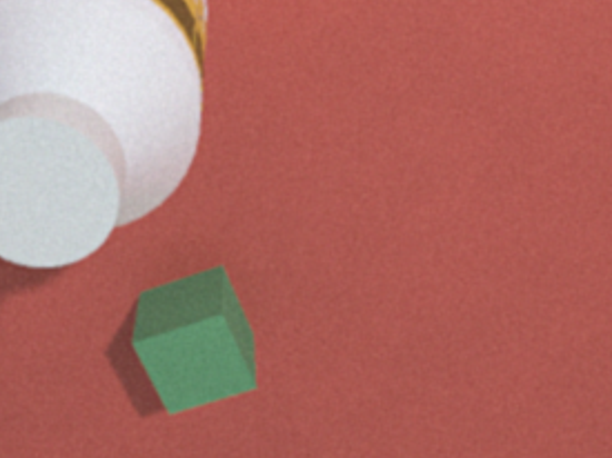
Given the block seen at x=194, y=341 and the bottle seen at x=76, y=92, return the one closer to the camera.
the bottle

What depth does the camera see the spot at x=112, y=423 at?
34.3 cm

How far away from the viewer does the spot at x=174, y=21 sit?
19.6 cm

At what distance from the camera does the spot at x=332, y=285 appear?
32.1 cm

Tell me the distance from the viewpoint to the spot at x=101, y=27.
17.3 cm

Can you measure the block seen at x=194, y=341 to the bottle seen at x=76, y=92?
14.1 cm

